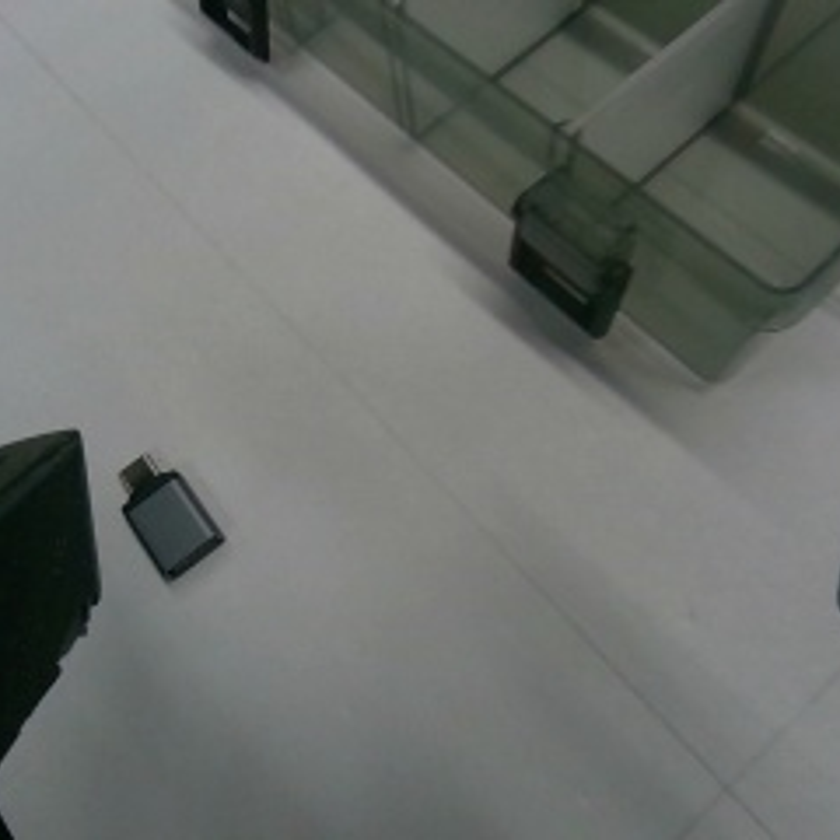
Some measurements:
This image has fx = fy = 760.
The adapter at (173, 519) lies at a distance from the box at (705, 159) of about 147 mm.
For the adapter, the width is 15 mm.
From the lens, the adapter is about 159 mm away.
